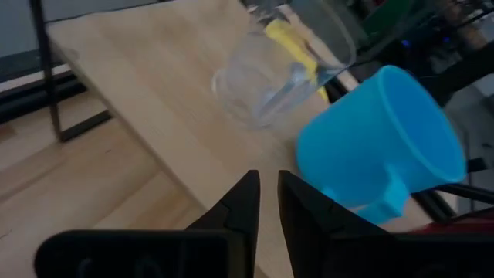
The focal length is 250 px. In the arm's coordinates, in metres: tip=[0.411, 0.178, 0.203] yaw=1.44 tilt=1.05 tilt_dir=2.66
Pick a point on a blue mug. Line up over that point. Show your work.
Blue mug: pixel (378, 139)
Spot straight below the gripper: (212, 223)
Error right in the picture ≈ 0.068 m
Error up in the picture ≈ 0.038 m
Picture right, in the arm's axes = (cos(yaw), sin(yaw)) = (cos(1.44), sin(1.44)) = (0.130, 0.991)
Picture up, in the arm's axes = (-sin(yaw), cos(yaw)) = (-0.991, 0.130)
Move = error right * picture right + error up * picture up = 0.068 * (0.130, 0.991) + 0.038 * (-0.991, 0.130) = (-0.029, 0.072) m
Goal = tip + move = (0.411, 0.178) + (-0.029, 0.072) = (0.382, 0.250) m
Distance to move = sqrt((-0.029)^2 + 0.072^2) = 0.078 m
Lined up to begin with (within 0.02 m)? 0.078 >= 0.02, so no
